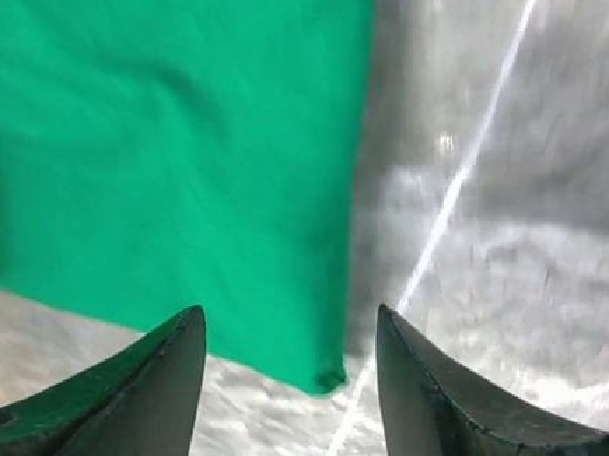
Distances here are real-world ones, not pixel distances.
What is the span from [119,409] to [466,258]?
12.8cm

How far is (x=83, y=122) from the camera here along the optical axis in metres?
0.198

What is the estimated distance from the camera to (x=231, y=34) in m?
0.161

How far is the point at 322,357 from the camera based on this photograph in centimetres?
20.8

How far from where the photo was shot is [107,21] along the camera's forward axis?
0.175 m

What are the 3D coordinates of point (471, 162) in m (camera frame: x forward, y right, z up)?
(0.163, 0.049, 0.019)

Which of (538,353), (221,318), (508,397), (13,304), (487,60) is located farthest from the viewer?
(13,304)

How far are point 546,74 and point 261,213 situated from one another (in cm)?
9.4

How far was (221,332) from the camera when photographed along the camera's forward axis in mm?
225

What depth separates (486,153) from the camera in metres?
0.160

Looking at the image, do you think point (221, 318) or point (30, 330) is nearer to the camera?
point (221, 318)

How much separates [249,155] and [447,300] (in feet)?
0.275

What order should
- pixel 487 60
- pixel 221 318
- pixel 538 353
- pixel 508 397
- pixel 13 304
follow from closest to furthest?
1. pixel 508 397
2. pixel 487 60
3. pixel 538 353
4. pixel 221 318
5. pixel 13 304

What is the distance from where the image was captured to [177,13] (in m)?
0.164

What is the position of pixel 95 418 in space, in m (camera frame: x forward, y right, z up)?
(0.075, -0.029, -0.027)

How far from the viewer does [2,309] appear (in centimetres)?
32.5

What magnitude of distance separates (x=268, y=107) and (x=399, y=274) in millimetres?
74

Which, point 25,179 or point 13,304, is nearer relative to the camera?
point 25,179

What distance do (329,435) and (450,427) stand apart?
198mm

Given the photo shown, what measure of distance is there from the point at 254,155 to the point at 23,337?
239 mm

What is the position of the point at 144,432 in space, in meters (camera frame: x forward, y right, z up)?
(0.094, -0.028, -0.036)

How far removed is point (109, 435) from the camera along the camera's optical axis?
0.255 ft

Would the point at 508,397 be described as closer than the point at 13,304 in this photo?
Yes
